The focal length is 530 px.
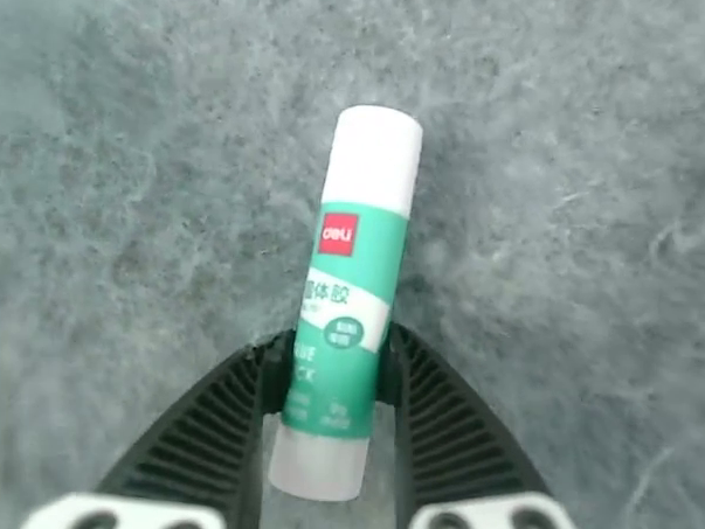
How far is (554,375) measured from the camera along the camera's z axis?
13.9cm

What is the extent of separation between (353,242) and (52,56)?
0.11m

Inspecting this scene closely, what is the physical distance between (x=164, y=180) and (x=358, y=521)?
0.11 meters

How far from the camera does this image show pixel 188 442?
0.09 m

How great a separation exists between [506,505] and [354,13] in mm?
134

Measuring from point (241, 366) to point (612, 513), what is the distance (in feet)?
0.34

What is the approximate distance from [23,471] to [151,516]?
0.09 metres

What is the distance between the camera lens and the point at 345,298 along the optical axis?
4.80 inches

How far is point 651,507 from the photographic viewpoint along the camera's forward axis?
134mm

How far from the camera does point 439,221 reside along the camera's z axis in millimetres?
145

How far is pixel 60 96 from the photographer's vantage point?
0.16 meters

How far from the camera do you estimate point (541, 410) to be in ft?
0.45

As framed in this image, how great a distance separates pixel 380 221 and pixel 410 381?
3.8 centimetres

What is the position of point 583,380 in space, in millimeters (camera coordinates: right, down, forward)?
(61, 31, 138)

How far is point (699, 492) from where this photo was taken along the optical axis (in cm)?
13.4

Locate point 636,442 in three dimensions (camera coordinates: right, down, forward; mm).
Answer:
(74, 46, 136)

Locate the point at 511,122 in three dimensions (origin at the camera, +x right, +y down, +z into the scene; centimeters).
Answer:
(4.5, -4.0, 14.7)

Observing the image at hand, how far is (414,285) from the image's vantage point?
14.3cm
